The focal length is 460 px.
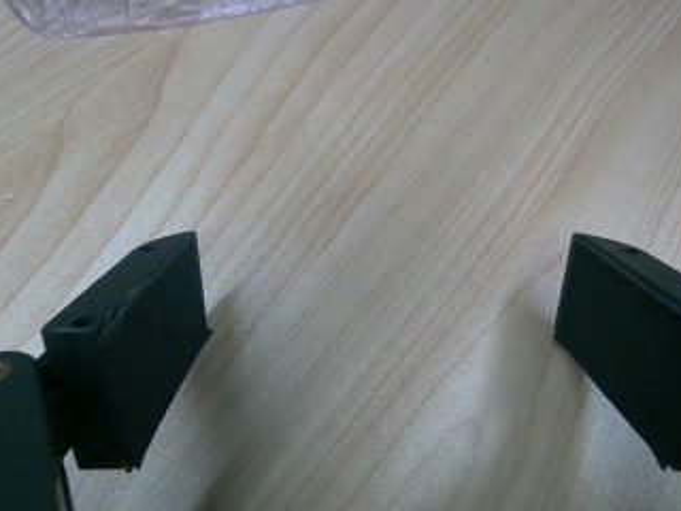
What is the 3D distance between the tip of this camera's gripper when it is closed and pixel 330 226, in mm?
16

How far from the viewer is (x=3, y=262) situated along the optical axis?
10.9 centimetres

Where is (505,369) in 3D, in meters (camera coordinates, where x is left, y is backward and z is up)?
(-0.035, -0.098, -0.024)

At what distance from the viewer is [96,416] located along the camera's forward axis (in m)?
0.062

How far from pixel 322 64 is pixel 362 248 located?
0.205 ft

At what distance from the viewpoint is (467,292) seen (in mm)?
105

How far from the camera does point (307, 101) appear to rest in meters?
0.131

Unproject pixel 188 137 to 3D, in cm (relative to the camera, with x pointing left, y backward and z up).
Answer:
(4.1, -12.6, 3.2)

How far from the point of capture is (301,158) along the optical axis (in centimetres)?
12.2

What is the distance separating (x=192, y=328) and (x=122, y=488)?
34 mm

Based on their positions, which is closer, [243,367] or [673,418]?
[673,418]

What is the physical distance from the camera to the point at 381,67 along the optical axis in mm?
137

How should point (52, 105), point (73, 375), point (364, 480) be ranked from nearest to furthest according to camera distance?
point (73, 375), point (364, 480), point (52, 105)

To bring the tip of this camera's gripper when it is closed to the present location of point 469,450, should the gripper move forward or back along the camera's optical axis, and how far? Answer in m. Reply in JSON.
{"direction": "back", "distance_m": 0.021}

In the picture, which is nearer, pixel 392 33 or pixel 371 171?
pixel 371 171

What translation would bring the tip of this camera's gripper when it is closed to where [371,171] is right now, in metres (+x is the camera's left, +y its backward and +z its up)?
(0.003, -0.009, 0.024)

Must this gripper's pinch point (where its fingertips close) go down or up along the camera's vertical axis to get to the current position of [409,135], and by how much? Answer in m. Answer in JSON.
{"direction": "up", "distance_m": 0.035}

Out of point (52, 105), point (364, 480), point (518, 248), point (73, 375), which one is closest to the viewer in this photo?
point (73, 375)

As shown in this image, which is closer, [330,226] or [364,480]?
[364,480]

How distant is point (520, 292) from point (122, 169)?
0.342 feet

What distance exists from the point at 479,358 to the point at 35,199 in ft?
0.377

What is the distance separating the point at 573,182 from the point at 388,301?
5.9cm

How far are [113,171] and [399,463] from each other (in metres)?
0.099

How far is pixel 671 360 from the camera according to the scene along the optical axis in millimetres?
66

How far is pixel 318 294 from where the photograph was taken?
105 mm

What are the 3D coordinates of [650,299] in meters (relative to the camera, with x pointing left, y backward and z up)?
(-0.047, -0.069, -0.007)

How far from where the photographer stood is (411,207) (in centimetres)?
11.5
